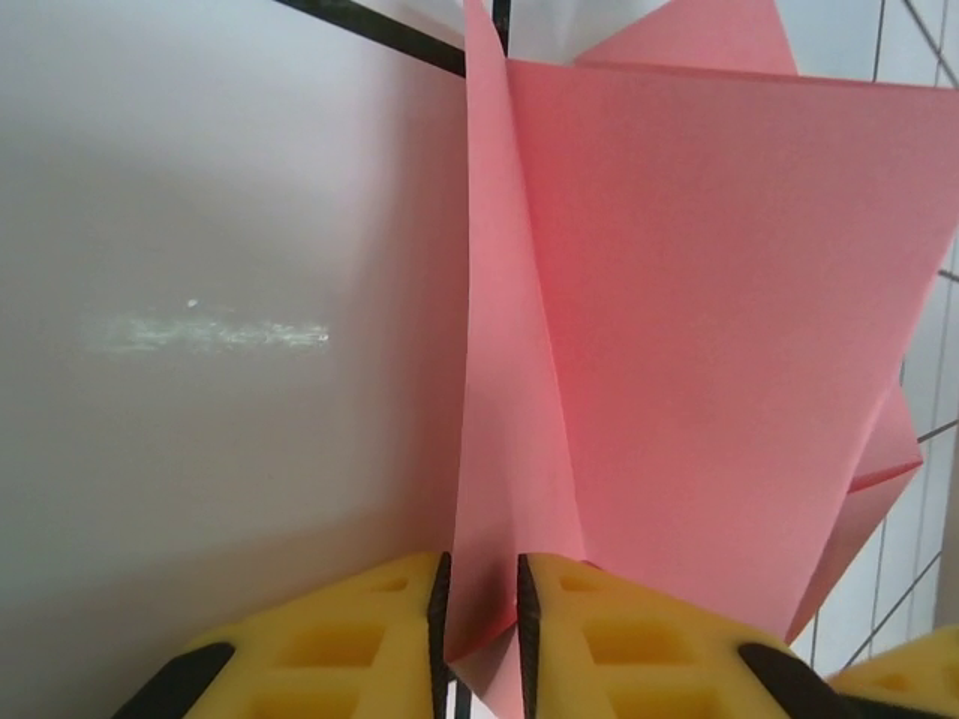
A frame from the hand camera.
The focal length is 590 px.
Tell me the along-axis distance from the gripper's tips to the paper at 705,330. Answer in centimetres. Digits only.
2.2

Report the horizontal and vertical correction that brings the gripper in line with the paper at 705,330. Answer in centimetres.
3.6 right / 3.3 up

